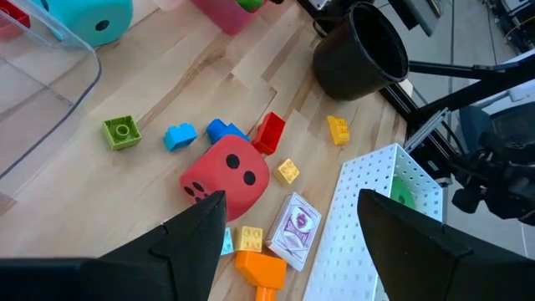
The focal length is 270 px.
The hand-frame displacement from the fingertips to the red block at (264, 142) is 1.9 cm left, 7.4 cm down and 30.6 cm forward.
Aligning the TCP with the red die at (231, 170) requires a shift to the left.
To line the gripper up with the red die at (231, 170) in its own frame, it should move 5.5 cm left and 6.8 cm down.
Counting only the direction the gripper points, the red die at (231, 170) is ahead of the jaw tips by 18.7 cm.
